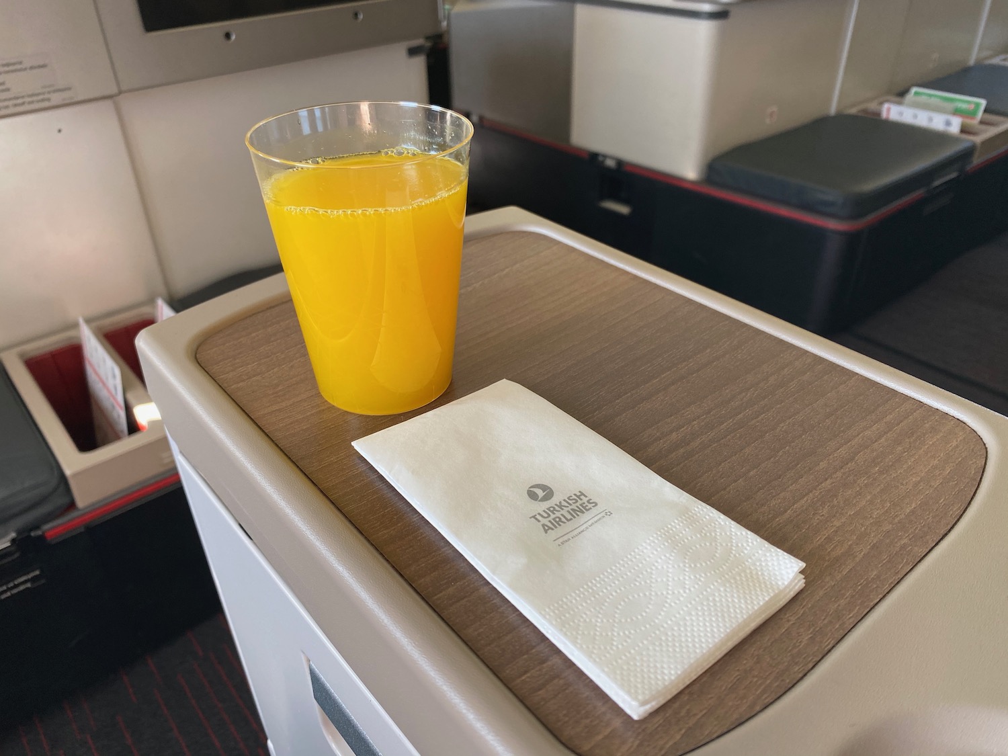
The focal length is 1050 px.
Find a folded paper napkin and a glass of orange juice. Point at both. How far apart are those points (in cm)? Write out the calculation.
Folded paper napkin: at (586, 538), depth ≈ 32.3 cm
Glass of orange juice: at (369, 244), depth ≈ 33.6 cm
Offset in the image plane ≈ 11.5 cm
Depth offset = 33.6 - 32.3 = 1.3 cm
Distance = √(offset in the image plane² + depth offset²) = √(11.5² + 1.3²) = 11.6 cm
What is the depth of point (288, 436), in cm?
35.6
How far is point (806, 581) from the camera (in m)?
0.318
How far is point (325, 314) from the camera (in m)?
0.349
